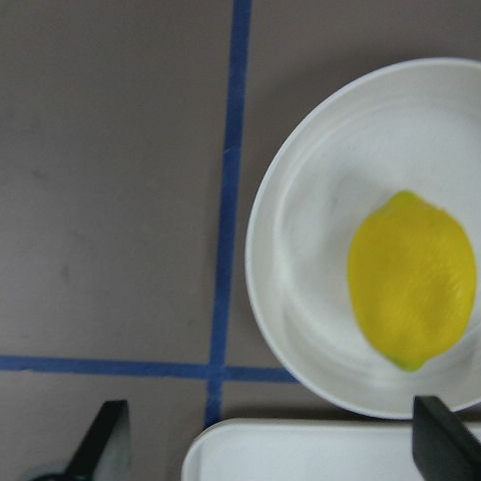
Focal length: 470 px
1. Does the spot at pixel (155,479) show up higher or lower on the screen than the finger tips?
Lower.
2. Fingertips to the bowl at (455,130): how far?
Approx. 0.195 meters.
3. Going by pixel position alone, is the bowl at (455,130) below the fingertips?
No.
